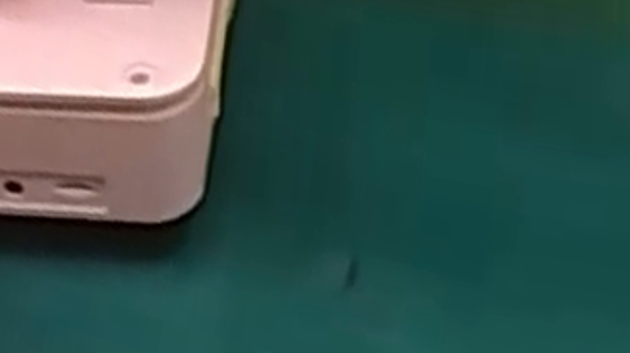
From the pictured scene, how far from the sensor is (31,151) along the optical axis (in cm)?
36.9

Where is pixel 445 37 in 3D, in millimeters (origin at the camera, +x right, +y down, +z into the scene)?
(44, -48, 505)

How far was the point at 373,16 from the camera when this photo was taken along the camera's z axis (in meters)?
0.493

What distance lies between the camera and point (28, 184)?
14.72 inches

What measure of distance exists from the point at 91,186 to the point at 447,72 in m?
0.170

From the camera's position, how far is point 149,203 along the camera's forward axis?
37.3 centimetres

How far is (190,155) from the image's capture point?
373 millimetres

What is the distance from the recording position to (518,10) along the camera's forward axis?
20.53 inches

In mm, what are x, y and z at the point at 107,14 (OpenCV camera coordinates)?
(-54, -42, 374)

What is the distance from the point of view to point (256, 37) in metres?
0.466

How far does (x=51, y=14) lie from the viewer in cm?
37.3

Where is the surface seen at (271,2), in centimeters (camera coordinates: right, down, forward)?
(-1.4, -5.6, 47.1)

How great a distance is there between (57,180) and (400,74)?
16.0cm

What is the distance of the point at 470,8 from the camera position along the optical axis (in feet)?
1.687
